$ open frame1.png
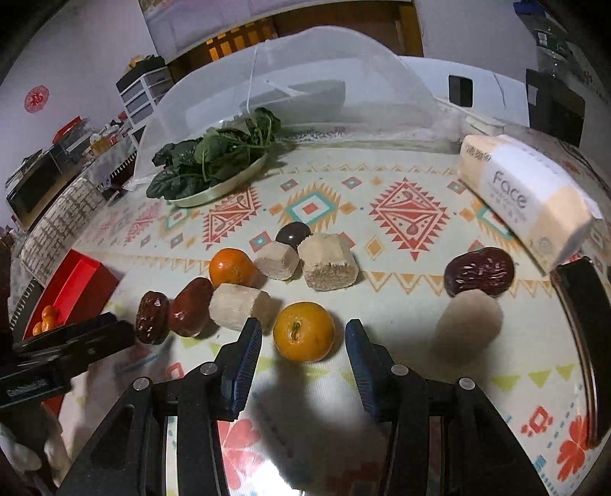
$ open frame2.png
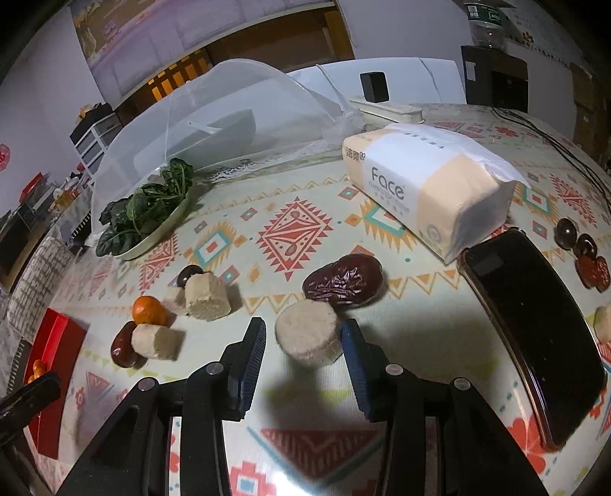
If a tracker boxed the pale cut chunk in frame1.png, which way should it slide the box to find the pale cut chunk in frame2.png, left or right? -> left
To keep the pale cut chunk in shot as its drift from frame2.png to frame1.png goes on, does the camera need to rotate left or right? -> right
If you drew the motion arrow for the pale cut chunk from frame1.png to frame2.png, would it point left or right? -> left
